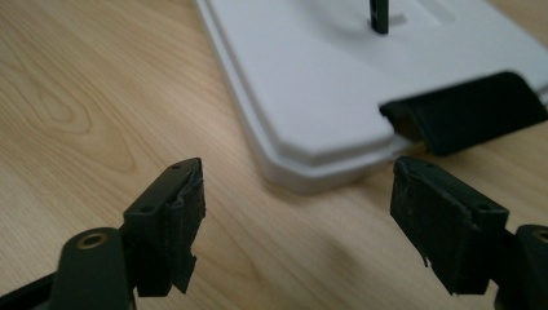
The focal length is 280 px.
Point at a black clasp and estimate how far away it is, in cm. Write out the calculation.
Location: (467, 109)
Endpoints: (399, 133), (536, 97)
Size in pixels = sqrt((536 - 399)^2 + (133 - 97)^2) = 142 px
True size ≈ 6.2 cm
Distance = focal length * true size / size in pixels = 280 * 6.2 / 142 = 12.2 cm
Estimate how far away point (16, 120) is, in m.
0.149
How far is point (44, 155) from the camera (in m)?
0.139
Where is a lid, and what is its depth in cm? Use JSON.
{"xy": [310, 71], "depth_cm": 14.0}
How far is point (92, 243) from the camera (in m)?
0.062
